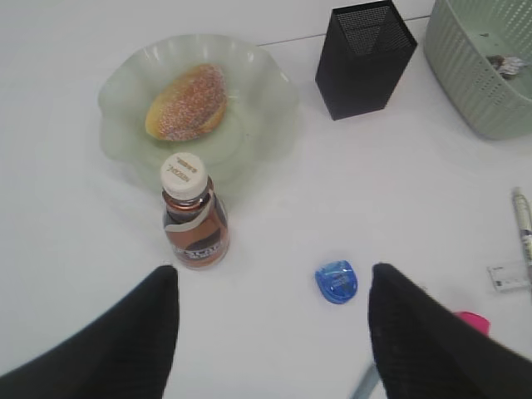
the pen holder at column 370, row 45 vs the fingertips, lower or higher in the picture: higher
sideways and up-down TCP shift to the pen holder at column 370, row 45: right by 12 centimeters; up by 5 centimeters
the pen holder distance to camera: 49 centimeters
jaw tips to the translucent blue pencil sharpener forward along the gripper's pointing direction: 24 centimeters
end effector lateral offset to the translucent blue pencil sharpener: right by 7 centimeters
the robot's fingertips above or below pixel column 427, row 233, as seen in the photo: below
